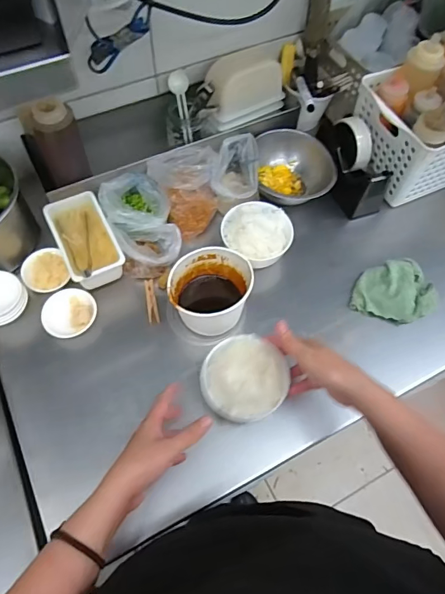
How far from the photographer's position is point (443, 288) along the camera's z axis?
3.412 feet

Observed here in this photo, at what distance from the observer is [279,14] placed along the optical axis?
706 mm

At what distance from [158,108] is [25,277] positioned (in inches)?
15.46

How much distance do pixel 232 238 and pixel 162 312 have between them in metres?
0.149

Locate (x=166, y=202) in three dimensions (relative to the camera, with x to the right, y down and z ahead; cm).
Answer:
(-8.8, -14.8, 65.3)

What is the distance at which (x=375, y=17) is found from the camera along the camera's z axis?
0.722m

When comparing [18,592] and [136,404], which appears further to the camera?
[136,404]

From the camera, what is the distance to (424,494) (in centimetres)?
39.9

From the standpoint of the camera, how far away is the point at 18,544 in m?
0.483

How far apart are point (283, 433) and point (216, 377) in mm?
162

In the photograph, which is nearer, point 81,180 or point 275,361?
point 275,361

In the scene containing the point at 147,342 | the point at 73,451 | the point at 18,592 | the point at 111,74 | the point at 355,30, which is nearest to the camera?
the point at 18,592

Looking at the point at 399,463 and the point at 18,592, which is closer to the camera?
the point at 18,592

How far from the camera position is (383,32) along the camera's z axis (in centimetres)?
72.6

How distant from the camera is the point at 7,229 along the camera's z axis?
579 millimetres

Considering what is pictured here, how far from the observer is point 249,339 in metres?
0.530

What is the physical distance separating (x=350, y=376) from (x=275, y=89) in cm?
52.7

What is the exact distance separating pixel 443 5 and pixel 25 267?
31.26 inches

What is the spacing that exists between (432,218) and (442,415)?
974 mm

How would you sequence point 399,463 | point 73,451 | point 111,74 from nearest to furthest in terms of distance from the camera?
1. point 399,463
2. point 73,451
3. point 111,74

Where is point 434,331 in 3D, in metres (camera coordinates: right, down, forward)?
(0.574, 0.093, 1.132)

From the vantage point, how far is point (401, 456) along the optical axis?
16.31 inches

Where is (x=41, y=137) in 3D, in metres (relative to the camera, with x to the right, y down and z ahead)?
(-0.237, -0.209, 0.549)
